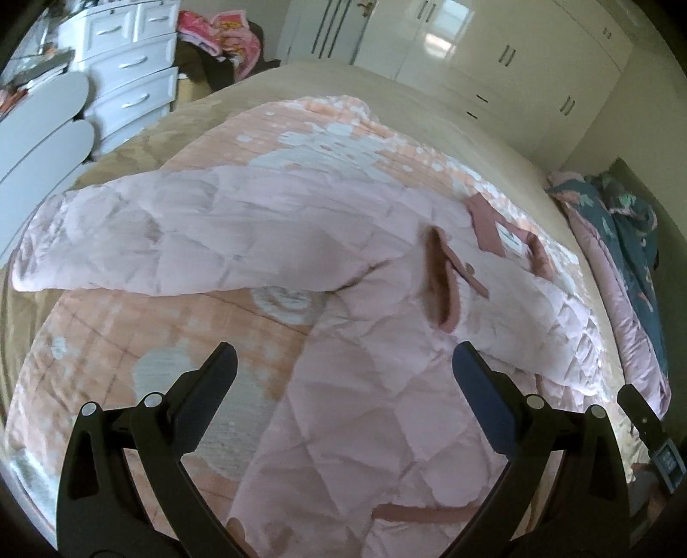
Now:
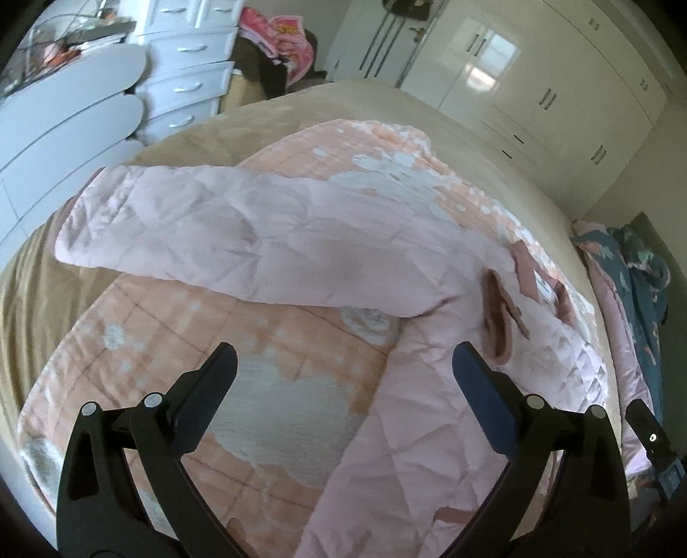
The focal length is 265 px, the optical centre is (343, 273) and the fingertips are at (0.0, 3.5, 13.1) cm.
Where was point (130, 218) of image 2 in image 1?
[62, 240]
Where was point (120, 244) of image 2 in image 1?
[55, 265]
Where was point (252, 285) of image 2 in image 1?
[155, 280]
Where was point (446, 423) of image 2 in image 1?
[376, 407]
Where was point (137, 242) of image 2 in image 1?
[65, 260]
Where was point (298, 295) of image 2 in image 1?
[198, 283]
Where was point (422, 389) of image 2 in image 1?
[340, 369]
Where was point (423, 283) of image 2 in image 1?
[336, 250]
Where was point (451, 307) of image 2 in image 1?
[381, 274]
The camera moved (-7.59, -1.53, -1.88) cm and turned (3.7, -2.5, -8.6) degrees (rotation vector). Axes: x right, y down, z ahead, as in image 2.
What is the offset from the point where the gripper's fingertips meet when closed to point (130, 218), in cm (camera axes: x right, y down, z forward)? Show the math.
In image 1: (62, 240)
Lens distortion: too large to triangulate
Depth ≈ 18.8 cm
Right of the camera ≈ -20.4 cm
Down from the camera ≈ -5.2 cm
From the fingertips = (right, down, depth) − fingertips = (-20.4, -5.2, 18.8) − (0.0, 3.5, 13.1) = (-20.4, -8.7, 5.7) cm
Would closing now pinch that exact spot? no
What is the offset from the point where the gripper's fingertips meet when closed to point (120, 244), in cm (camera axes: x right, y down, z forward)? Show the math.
In image 1: (55, 265)
Lens distortion: too large to triangulate
Depth ≈ 16.9 cm
Right of the camera ≈ -19.4 cm
Down from the camera ≈ -2.5 cm
From the fingertips = (right, down, depth) − fingertips = (-19.4, -2.5, 16.9) − (0.0, 3.5, 13.1) = (-19.4, -6.0, 3.8) cm
Would closing now pinch that exact spot? no
